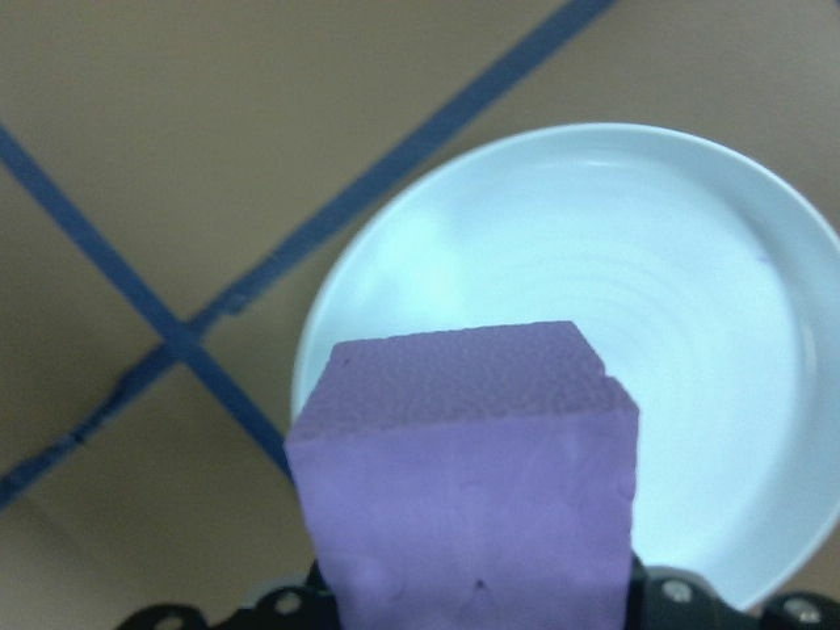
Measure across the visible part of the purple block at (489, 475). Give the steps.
Physical span: about 6.0 cm
Edges: (294, 475), (635, 475)
Span in the image = 635 - 294 = 341 px
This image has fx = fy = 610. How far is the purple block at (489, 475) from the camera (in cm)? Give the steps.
Distance from the camera = focal length * physical span / span in the image = 610 * 6.0 / 341 = 10.7 cm
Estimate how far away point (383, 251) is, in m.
0.20
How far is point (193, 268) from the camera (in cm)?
21.7
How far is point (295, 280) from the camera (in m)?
0.22
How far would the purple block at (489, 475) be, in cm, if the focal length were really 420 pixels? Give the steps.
Distance from the camera = focal length * physical span / span in the image = 420 * 6.0 / 341 = 7.4 cm
